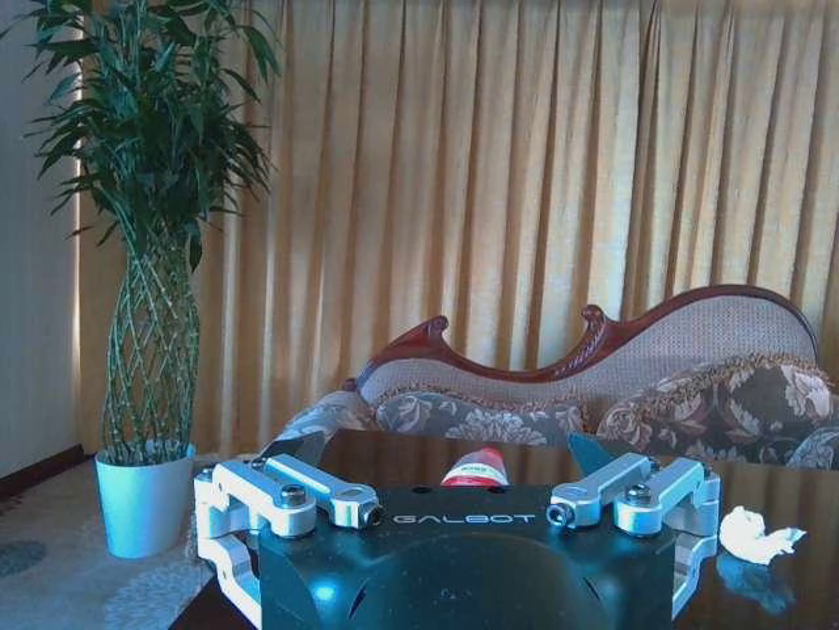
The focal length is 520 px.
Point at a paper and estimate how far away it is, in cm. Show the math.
Pixel: (759, 536)
Opposite edges: (749, 562), (764, 524)
Size in pixels = sqrt((764 - 749)^2 + (562 - 524)^2) = 41 px
Actual size ≈ 3.7 cm
Depth = focal length * actual size / size in pixels = 520 * 3.7 / 41 = 46.9 cm
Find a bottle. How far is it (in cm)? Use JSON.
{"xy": [479, 465], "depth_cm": 49.6}
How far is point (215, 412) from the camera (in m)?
2.569
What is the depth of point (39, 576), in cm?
168.7
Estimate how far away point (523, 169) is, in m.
2.392
